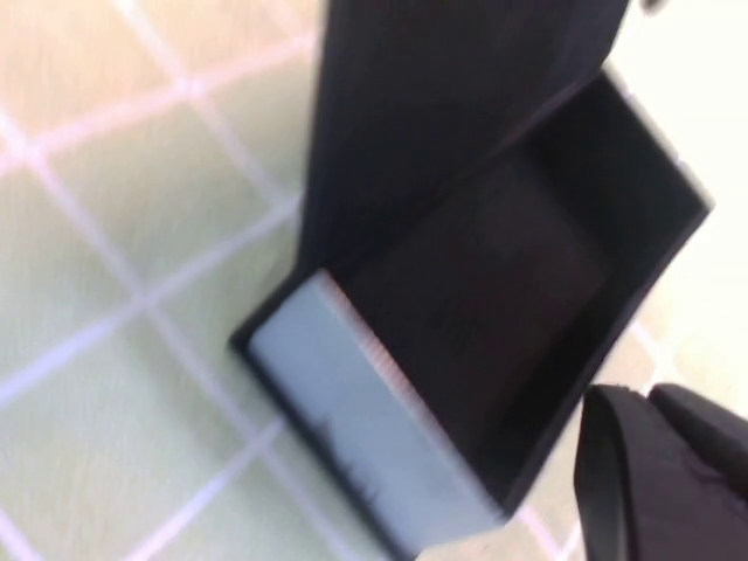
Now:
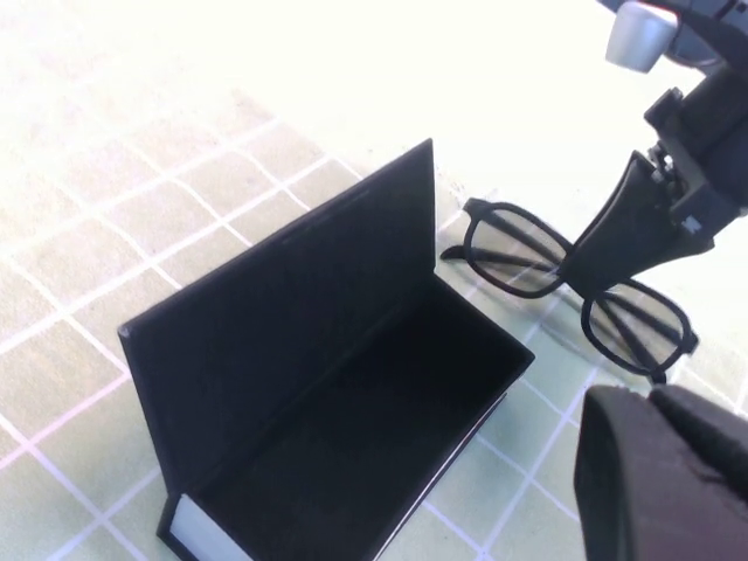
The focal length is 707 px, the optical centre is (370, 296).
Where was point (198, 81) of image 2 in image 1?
out of view
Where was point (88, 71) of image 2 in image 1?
out of view
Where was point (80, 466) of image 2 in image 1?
[113, 209]
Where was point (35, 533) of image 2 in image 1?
[36, 301]
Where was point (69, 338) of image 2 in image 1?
[98, 2]
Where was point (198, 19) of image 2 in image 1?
out of view
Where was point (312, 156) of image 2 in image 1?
out of view
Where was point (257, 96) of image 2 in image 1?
out of view
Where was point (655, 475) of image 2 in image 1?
on the gripper
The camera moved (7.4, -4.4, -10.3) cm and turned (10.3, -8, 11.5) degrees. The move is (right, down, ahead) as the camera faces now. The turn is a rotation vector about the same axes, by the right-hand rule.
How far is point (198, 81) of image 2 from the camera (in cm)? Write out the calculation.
Same point in image 1: out of view, so can't triangulate
Depth ~ 45.6 cm
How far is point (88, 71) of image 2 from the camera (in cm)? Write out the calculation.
Same point in image 1: out of view, so can't triangulate
Depth ~ 41.9 cm
